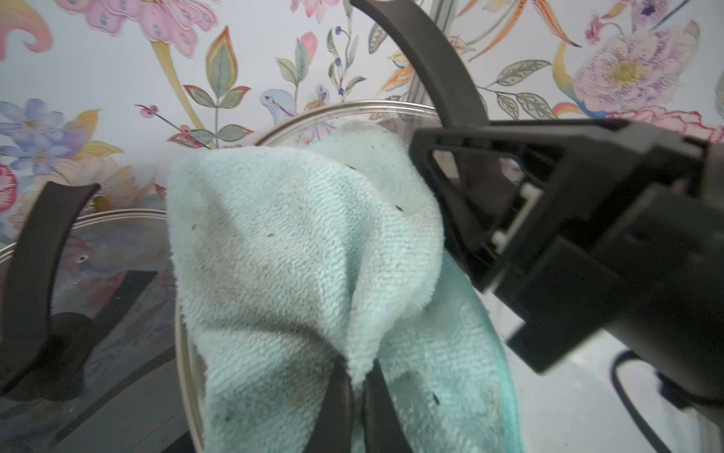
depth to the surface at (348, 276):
4.1 inches
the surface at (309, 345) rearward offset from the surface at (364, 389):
0.8 inches
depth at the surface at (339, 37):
17.1 inches
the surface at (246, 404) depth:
3.5 inches
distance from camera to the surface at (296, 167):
4.9 inches
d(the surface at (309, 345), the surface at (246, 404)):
1.1 inches
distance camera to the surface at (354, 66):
19.4 inches
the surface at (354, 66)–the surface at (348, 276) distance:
19.4 inches
